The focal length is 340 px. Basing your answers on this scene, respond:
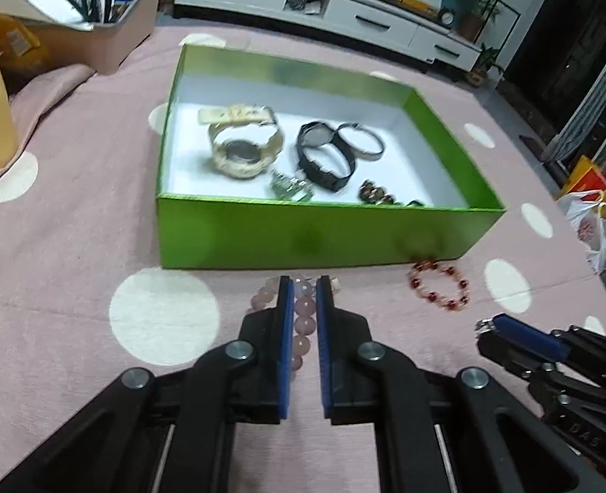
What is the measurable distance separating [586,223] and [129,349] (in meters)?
1.424

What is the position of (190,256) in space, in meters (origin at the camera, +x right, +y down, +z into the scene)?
(-0.073, 0.008, 0.211)

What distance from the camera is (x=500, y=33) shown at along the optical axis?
1.979m

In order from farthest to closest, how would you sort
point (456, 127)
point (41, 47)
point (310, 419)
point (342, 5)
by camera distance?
point (342, 5), point (456, 127), point (41, 47), point (310, 419)

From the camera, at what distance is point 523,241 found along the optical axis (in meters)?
0.377

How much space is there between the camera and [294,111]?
36.4 cm

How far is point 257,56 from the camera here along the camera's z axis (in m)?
0.297

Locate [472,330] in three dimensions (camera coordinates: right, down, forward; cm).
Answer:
(15.0, 7.9, 26.7)

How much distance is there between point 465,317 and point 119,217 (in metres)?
0.300

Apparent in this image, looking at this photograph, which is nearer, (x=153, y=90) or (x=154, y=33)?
(x=153, y=90)

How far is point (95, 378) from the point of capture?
6.33 inches

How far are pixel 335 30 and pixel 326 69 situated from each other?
1701 mm

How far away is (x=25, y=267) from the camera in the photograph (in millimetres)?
175

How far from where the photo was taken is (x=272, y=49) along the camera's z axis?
45.7 centimetres

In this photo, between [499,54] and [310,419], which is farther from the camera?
[499,54]

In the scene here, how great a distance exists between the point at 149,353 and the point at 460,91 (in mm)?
766

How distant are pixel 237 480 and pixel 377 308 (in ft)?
0.528

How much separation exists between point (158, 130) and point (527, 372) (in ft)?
1.166

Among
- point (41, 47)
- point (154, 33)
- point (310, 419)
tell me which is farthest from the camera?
point (154, 33)

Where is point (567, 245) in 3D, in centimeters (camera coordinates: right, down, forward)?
(42.3, 1.6, 41.7)

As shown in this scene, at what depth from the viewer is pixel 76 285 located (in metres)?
0.187

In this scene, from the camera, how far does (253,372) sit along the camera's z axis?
3.15 inches

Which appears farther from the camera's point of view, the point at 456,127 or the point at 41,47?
the point at 456,127
